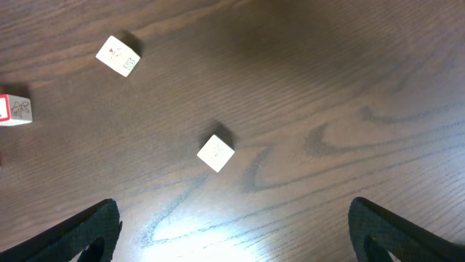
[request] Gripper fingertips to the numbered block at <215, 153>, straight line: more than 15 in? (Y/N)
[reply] N
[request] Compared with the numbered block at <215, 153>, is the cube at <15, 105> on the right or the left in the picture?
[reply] Left
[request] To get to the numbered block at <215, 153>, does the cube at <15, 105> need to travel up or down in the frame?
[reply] Down
